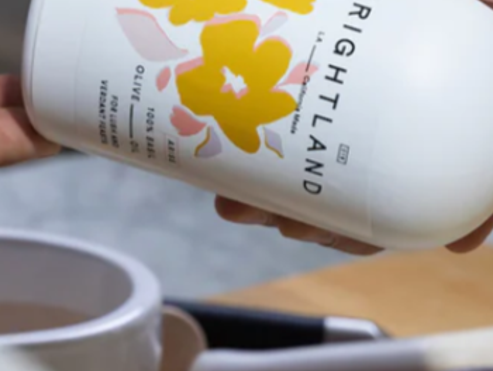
How far away from the viewer does the black knife handle sit?

around 32.4in

